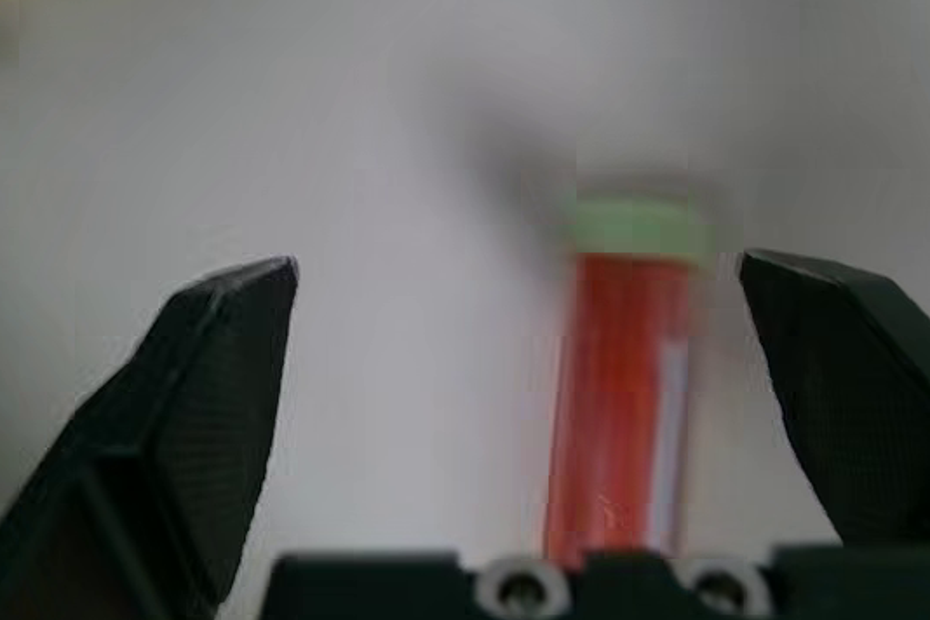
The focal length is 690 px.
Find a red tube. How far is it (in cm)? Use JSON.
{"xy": [619, 375], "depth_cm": 14.5}
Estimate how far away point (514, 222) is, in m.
0.16
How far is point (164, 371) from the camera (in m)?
0.07
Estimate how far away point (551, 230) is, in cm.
15.9
